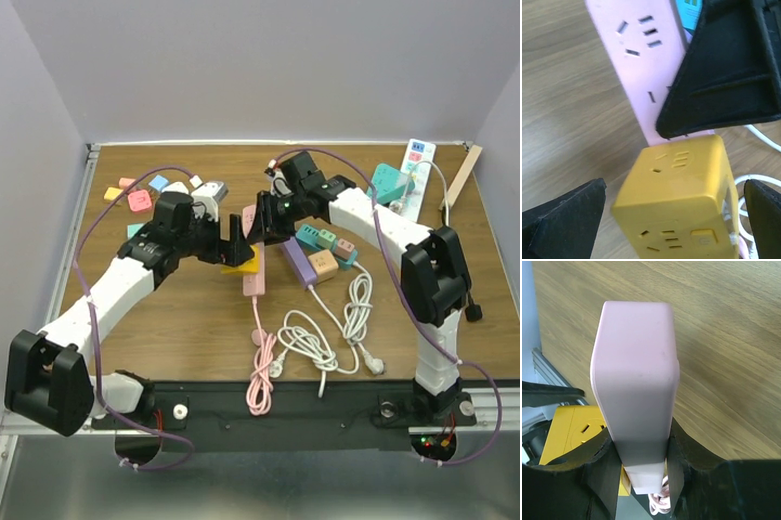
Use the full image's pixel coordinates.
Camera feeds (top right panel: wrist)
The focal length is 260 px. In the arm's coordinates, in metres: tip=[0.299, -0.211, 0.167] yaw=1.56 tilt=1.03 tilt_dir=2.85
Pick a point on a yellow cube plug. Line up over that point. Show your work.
Yellow cube plug: pixel (680, 204)
Going straight down, the gripper lands at: (674, 183)
Gap right in the picture ≈ -0.009 m, ignoring height (the point only appears right of the landing spot because of the viewpoint)
Gap up in the picture ≈ -0.009 m
Picture right, in the arm's axes = (cos(yaw), sin(yaw)) = (cos(1.56), sin(1.56)) = (0.011, 1.000)
Picture up, in the arm's axes = (-sin(yaw), cos(yaw)) = (-1.000, 0.011)
Move = gap right × picture right + gap up × picture up = -0.009 × (0.011, 1.000) + (-0.009) × (-1.000, 0.011) = (0.009, -0.009) m
New position = tip + move = (0.299, -0.211) + (0.009, -0.009) = (0.308, -0.220) m
Distance to move = √(0.009² + (-0.009)²) = 0.013 m
Lined up before moving (within 0.02 m)? 0.013 < 0.02, so yes
